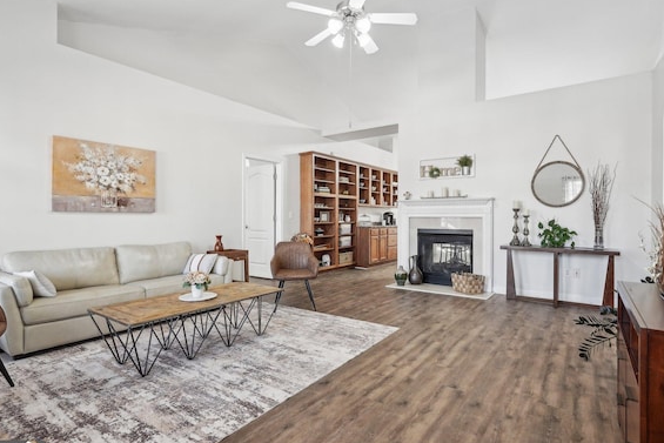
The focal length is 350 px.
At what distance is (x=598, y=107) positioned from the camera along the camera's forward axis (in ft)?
14.0

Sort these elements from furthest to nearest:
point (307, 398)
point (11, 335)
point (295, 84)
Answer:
point (295, 84) → point (11, 335) → point (307, 398)

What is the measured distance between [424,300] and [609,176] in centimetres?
278

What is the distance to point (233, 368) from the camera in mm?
2681

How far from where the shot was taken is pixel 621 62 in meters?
5.16

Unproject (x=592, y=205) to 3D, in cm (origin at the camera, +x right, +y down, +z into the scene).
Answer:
(331, -21, 428)

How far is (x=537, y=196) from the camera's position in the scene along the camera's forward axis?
4.68 m

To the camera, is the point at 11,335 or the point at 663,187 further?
the point at 663,187

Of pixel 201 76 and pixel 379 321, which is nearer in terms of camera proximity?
pixel 379 321

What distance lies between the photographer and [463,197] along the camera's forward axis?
201 inches

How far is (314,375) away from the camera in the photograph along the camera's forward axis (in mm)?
2536

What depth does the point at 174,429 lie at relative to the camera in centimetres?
193

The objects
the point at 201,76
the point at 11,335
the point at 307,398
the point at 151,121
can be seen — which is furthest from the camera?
the point at 201,76

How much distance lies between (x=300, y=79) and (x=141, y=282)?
495 centimetres

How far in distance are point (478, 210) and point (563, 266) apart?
4.25 feet

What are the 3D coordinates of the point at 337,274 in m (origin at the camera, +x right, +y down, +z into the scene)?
(0.13, 1.04, 6.93)

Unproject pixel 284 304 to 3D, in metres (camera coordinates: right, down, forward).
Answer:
(-0.60, 1.07, 4.56)

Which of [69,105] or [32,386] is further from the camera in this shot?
[69,105]

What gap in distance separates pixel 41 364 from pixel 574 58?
760 centimetres

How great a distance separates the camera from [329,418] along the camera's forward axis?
2.00 meters

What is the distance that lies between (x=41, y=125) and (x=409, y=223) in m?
4.89

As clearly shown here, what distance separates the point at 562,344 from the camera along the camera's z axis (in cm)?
303

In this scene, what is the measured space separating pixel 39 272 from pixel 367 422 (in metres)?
3.38
